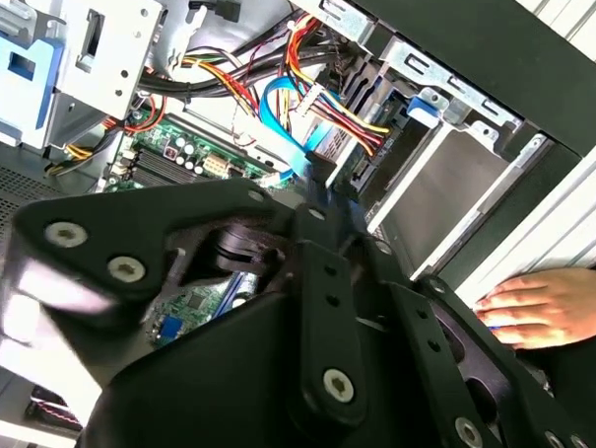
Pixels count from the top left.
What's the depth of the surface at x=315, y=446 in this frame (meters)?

0.061 meters

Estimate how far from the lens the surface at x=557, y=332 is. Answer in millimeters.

428 millimeters

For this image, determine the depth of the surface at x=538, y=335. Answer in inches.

17.1 inches

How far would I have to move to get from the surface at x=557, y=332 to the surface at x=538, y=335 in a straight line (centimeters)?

1.9 centimeters

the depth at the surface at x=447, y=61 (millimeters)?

180 millimeters

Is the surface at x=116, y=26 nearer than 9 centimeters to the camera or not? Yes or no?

No

